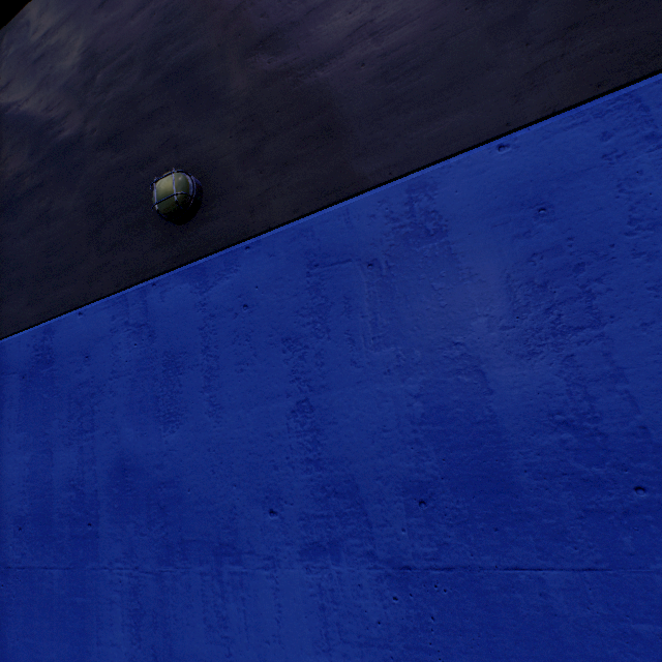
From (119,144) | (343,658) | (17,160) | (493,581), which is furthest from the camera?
(17,160)

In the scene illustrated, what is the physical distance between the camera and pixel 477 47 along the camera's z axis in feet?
7.21

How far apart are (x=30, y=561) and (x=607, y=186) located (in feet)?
18.0

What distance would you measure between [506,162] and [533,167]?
152 millimetres

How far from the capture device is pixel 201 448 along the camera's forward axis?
260 cm

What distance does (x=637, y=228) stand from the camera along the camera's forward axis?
1738 mm

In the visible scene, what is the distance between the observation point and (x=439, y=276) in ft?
6.86

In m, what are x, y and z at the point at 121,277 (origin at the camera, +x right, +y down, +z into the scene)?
(-2.05, -0.52, 3.23)

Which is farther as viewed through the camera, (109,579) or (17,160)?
(17,160)

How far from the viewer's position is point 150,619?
2.57m

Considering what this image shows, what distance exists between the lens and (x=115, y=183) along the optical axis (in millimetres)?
3475

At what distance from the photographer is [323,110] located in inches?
102

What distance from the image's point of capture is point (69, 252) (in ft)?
11.9

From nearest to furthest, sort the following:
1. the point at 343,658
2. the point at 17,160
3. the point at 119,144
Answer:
the point at 343,658 → the point at 119,144 → the point at 17,160

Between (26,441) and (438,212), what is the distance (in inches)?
178

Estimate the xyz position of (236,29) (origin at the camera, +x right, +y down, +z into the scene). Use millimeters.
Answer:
(-885, -2820, 3096)

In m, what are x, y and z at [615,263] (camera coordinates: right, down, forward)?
(1.51, -0.36, 1.75)

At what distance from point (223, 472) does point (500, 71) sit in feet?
10.9

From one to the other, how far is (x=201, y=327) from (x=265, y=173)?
4.54 ft

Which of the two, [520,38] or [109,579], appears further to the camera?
[109,579]

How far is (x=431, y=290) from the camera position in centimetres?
210

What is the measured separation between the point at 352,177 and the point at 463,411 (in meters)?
1.78
